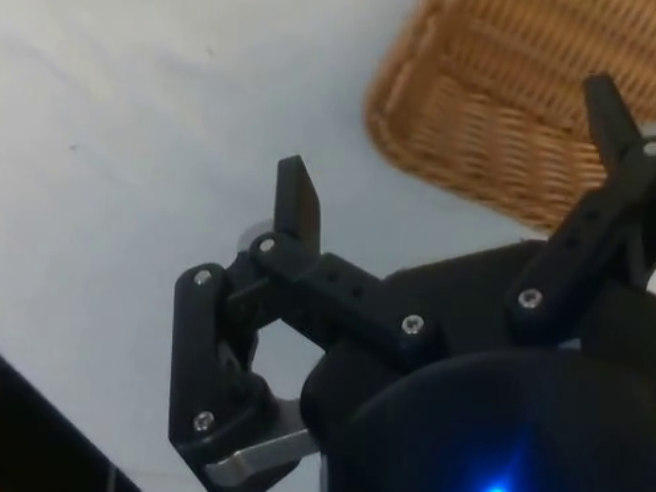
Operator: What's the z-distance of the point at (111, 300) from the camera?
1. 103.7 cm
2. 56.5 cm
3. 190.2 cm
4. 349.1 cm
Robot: 2
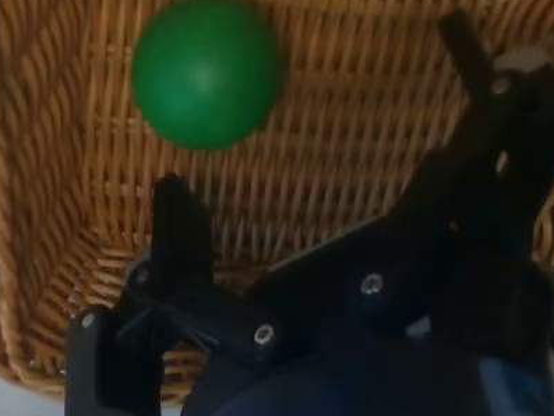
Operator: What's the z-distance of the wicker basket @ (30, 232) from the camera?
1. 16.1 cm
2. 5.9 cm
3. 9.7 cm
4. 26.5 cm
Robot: 4
